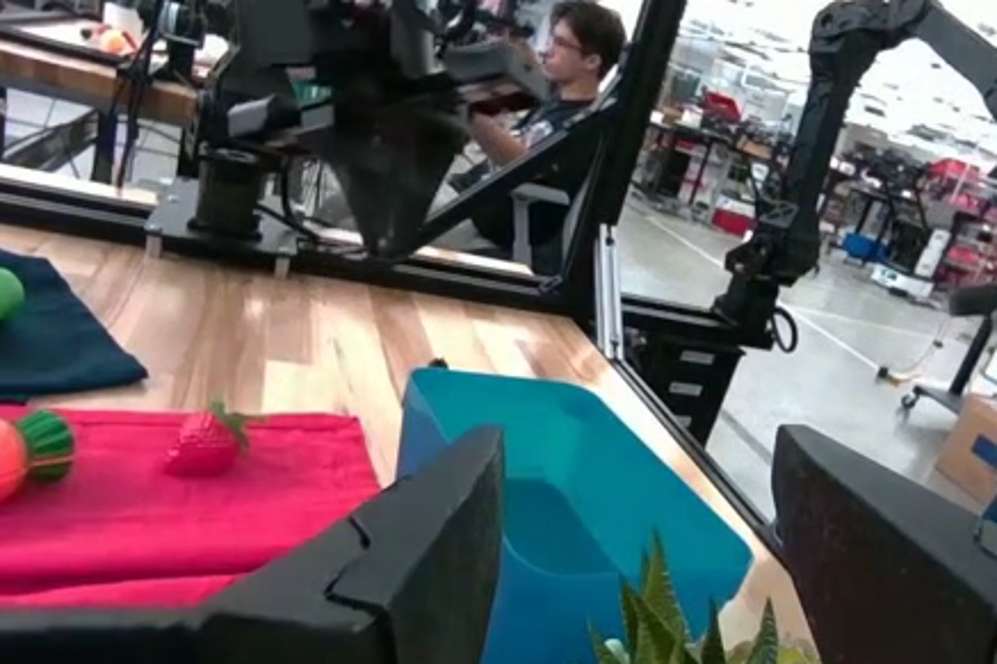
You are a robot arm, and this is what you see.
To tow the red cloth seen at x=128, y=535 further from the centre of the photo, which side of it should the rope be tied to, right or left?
left
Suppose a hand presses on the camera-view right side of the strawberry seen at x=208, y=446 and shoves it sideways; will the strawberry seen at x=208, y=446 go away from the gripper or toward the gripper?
away from the gripper
